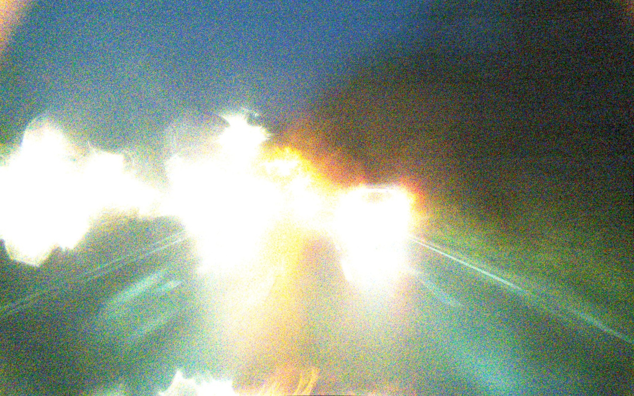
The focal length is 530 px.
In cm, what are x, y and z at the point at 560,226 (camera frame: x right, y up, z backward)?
(624, -80, -1397)

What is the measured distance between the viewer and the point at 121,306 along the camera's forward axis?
294 inches

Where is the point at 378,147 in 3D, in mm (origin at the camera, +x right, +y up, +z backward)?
(1716, 1387, -16230)

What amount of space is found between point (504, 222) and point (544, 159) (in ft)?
9.24

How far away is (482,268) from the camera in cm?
1211

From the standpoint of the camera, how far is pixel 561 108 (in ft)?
58.8

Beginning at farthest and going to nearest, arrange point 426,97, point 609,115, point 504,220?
point 426,97
point 504,220
point 609,115

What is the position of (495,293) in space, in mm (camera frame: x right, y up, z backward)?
(2872, -1566, -8826)

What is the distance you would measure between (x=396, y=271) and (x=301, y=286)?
23.7 feet

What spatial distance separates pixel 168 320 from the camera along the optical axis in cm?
700

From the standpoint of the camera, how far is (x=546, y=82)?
1944cm

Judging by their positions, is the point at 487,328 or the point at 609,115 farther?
the point at 609,115

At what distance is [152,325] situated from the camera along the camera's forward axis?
659cm

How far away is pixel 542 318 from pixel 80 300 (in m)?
6.60

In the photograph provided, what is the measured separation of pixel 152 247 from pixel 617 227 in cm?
1314

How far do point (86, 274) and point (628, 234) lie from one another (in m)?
11.7

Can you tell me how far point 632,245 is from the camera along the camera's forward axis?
11502mm

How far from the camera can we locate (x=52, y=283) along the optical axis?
9.37 m

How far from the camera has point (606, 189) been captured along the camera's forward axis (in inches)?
671

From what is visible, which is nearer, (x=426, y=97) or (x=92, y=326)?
(x=92, y=326)

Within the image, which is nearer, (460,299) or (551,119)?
(460,299)

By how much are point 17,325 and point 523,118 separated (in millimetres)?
17278

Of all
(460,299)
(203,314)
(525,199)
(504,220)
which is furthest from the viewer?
(525,199)
